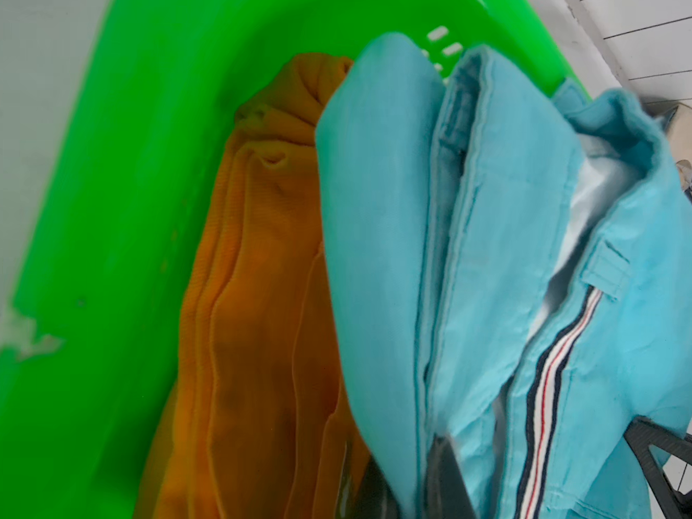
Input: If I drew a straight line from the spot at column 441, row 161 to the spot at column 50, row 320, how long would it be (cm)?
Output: 8.3cm
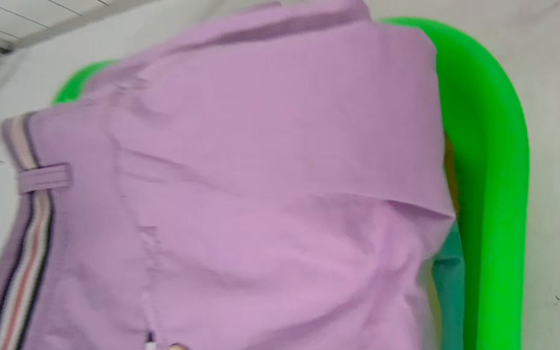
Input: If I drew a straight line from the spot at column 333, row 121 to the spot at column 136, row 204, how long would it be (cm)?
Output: 11.0cm
